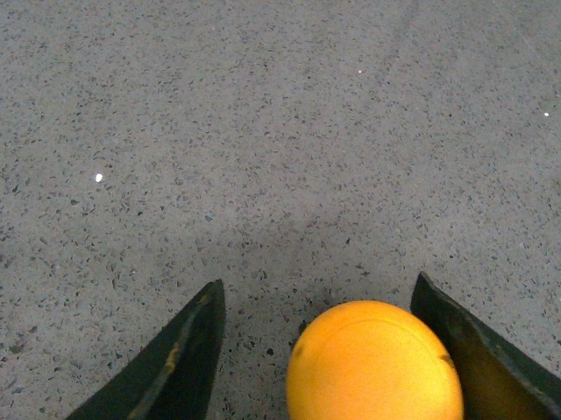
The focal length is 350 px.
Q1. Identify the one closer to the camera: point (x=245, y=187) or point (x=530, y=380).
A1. point (x=530, y=380)

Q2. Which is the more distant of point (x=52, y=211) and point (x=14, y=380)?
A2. point (x=52, y=211)

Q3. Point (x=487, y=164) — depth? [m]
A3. ~0.215 metres

